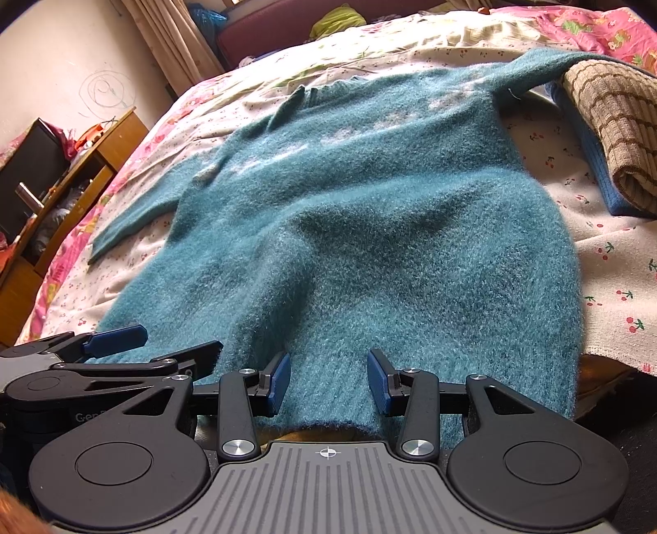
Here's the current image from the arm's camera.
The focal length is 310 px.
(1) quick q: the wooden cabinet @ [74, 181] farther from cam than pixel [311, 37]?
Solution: No
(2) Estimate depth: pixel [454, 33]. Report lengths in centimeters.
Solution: About 48 cm
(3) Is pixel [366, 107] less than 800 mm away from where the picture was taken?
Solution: Yes
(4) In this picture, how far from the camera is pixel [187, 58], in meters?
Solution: About 1.67 m
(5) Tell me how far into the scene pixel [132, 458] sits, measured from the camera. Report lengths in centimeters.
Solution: About 5 cm
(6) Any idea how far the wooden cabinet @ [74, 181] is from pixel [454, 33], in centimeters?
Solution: About 168 cm
